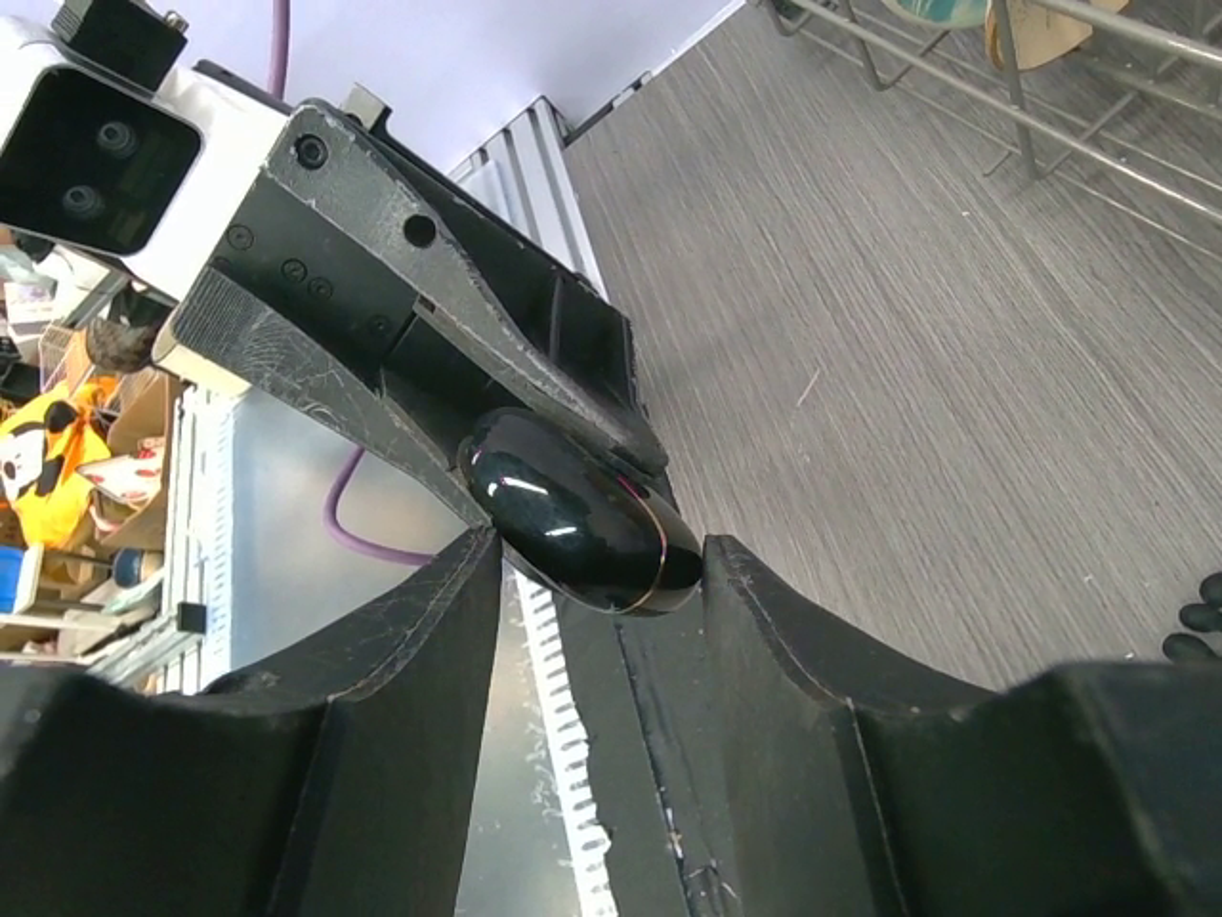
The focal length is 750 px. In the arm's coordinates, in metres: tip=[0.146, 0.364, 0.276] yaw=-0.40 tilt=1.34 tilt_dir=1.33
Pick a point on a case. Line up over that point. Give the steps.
Case: at (573, 516)
Spot straight below the gripper: (599, 548)
Offset right in the image ≈ 0.005 m, after correcting for the viewing angle (in raw pixels, the point is left of the landing spot)
Offset up in the image ≈ 0.001 m
Image right, in the arm's axes = (cos(yaw), sin(yaw)) = (cos(-0.40), sin(-0.40)) = (0.921, -0.389)
Image up, in the arm's axes = (-sin(yaw), cos(yaw)) = (0.389, 0.921)
Move = offset right · image right + offset up · image up = 0.005 · (0.921, -0.389) + 0.001 · (0.389, 0.921) = (0.005, -0.001) m
Goal = tip + move = (0.146, 0.364) + (0.005, -0.001) = (0.151, 0.363) m
Length of the move = √(0.005² + (-0.001)²) = 0.005 m
Lined up before the move (within 0.02 m)? 0.005 < 0.02, so yes
